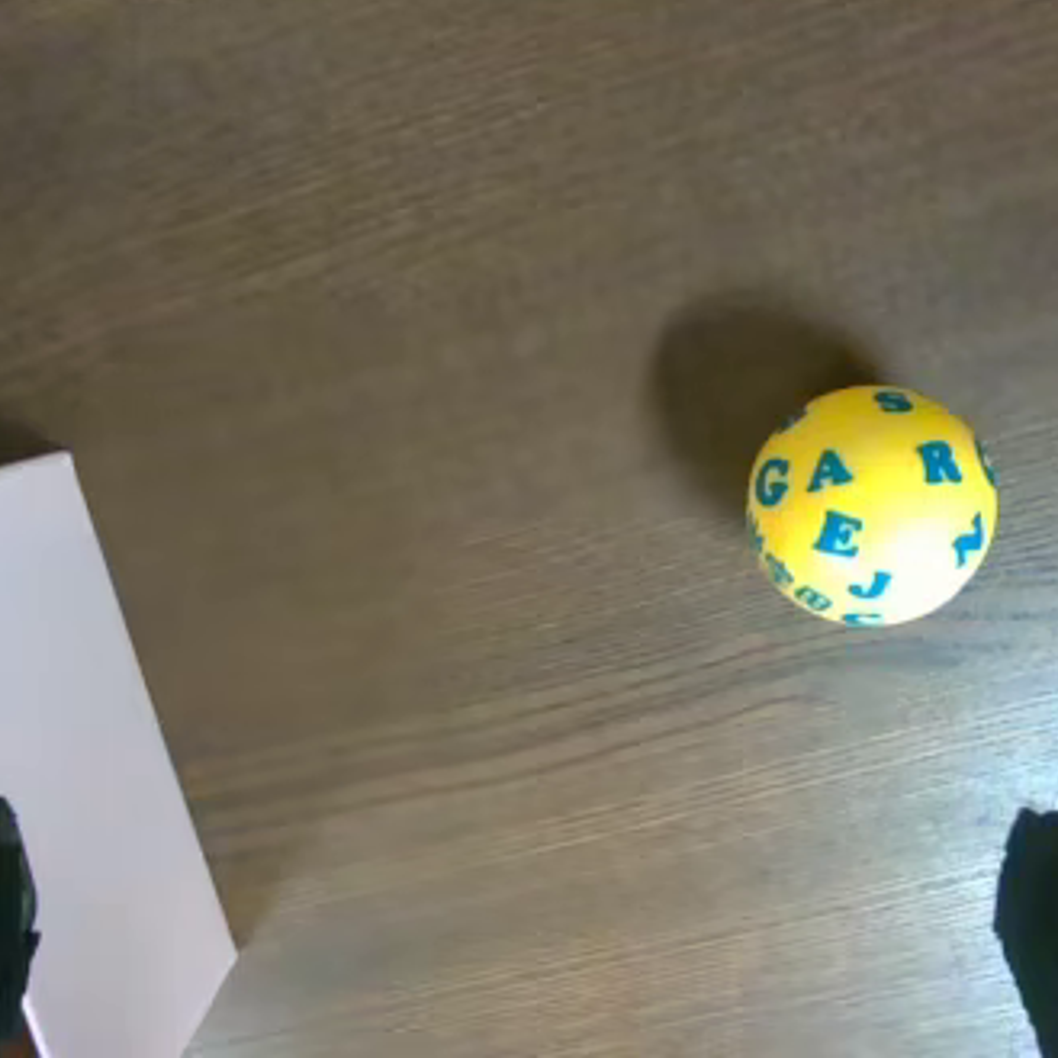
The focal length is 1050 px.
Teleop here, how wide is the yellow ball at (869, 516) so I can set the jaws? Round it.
About 6 cm across.

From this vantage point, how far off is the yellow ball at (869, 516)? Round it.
Roughly 26 cm.

